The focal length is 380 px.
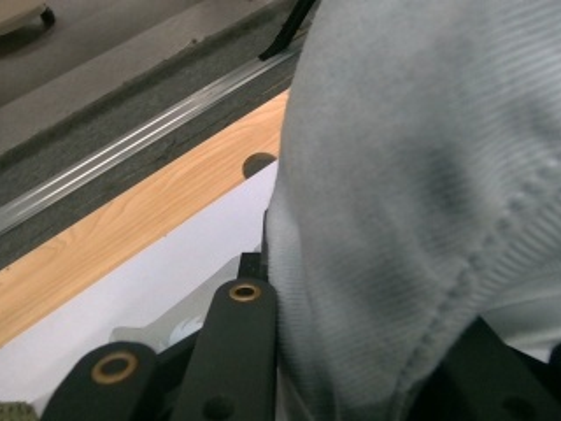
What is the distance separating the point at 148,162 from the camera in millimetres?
1203

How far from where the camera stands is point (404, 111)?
0.063 m

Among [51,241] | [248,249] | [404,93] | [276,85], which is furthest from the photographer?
[276,85]

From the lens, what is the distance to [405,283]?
64mm

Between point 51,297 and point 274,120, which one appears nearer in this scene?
point 51,297

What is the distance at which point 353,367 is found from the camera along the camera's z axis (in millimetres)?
70

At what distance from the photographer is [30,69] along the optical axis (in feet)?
4.547

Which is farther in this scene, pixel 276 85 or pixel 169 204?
pixel 276 85

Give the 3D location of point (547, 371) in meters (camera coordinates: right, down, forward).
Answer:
(0.044, 0.027, 0.063)

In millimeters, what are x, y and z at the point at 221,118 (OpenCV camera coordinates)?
(-197, -308, 1271)

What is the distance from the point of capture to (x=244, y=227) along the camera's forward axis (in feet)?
1.424

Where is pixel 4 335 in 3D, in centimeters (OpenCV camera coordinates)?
(-30.1, 13.6, 40.5)

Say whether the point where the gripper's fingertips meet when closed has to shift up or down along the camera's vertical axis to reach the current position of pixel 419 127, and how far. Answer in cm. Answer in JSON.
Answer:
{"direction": "up", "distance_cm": 2.1}

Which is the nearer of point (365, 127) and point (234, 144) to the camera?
point (365, 127)

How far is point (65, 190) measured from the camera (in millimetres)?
1162

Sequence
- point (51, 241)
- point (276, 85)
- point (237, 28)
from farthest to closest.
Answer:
point (237, 28) → point (276, 85) → point (51, 241)

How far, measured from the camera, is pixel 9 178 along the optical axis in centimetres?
117.8

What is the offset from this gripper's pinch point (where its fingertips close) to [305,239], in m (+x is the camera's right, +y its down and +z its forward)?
(-0.002, -0.002, -0.035)

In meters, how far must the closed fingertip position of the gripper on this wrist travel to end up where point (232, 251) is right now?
0.316

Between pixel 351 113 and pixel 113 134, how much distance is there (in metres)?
1.324

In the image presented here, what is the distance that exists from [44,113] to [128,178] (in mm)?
423

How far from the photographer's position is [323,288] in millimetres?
74

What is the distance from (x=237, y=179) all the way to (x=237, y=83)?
931 mm

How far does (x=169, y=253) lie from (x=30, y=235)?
0.918m

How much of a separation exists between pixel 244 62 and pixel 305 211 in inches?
55.14

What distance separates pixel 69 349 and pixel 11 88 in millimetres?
1357

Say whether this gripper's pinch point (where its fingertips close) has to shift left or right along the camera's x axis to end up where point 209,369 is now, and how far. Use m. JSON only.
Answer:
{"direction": "left", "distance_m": 0.018}
